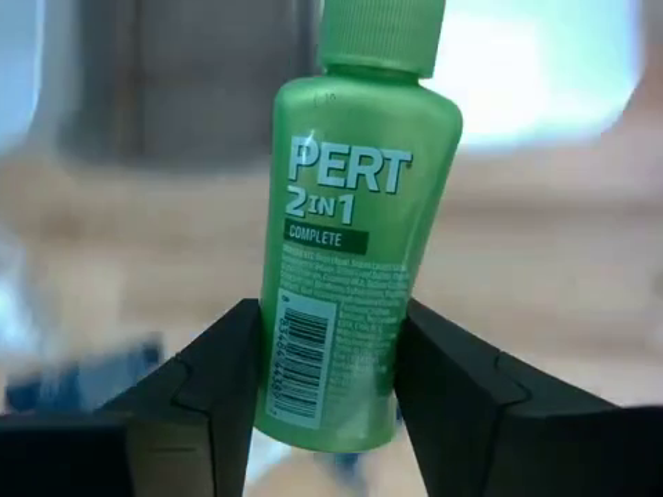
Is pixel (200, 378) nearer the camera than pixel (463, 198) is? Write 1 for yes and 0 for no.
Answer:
1
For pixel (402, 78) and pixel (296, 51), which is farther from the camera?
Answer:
pixel (296, 51)
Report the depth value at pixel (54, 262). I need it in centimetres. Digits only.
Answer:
30.3
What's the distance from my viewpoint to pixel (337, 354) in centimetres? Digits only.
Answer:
8.5
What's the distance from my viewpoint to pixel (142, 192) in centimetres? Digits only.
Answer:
30.1
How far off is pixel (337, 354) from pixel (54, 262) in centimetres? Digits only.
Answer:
29.4
